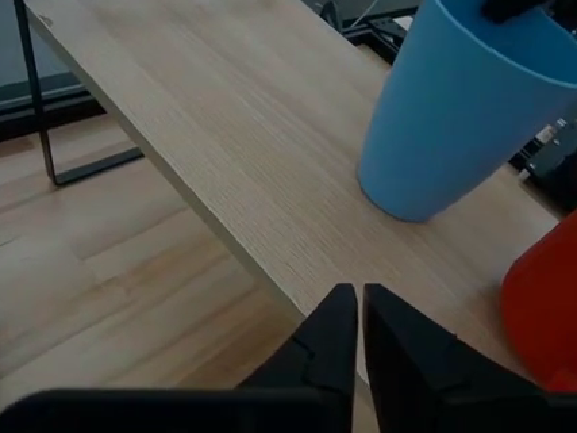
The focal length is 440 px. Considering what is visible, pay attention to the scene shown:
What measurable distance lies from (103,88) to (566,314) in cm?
24.2

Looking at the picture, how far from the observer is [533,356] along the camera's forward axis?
0.626ft

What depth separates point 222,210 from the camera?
0.679 ft

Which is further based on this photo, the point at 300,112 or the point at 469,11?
the point at 300,112

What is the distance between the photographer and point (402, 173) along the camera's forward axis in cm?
21.4

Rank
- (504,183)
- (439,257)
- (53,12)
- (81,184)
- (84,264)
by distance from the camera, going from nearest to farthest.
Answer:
1. (439,257)
2. (53,12)
3. (504,183)
4. (84,264)
5. (81,184)

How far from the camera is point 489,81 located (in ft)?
0.525

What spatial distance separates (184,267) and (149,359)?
0.077 meters

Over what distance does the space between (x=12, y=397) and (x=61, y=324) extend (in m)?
0.049

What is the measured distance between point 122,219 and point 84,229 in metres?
0.028

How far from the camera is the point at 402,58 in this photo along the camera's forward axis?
0.195m

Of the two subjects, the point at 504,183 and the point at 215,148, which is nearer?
the point at 215,148

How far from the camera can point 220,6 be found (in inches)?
12.45

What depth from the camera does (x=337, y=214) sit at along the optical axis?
0.747 feet

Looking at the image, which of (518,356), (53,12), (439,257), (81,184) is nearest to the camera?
(518,356)

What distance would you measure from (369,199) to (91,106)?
0.963 feet

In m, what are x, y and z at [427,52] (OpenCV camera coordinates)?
(0.057, -0.067, 0.176)

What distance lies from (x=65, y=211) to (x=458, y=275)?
11.43 inches

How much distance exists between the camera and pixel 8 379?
266 millimetres

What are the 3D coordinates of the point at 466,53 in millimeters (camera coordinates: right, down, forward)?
(67, -61, 160)

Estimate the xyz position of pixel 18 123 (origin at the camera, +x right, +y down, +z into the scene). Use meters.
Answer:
(-0.220, -0.075, 0.374)

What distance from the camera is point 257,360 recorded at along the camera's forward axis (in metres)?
0.314

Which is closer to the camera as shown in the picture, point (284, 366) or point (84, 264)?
point (284, 366)
